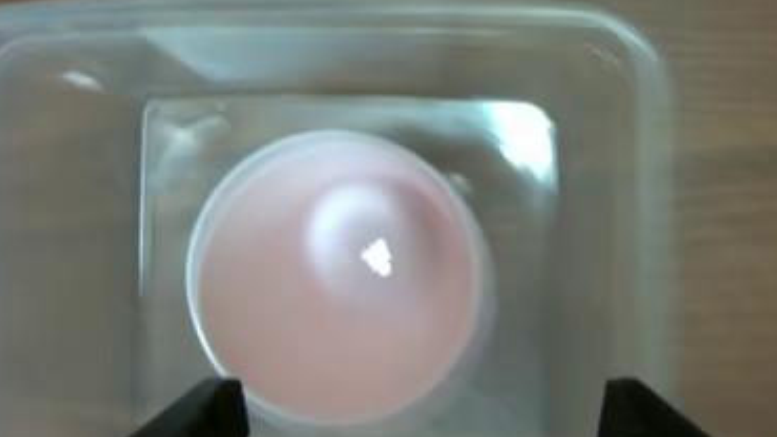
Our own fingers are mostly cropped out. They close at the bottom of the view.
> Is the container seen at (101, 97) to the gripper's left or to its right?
Left, I think.
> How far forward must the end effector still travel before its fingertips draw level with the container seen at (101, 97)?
Around 5.8 in forward.
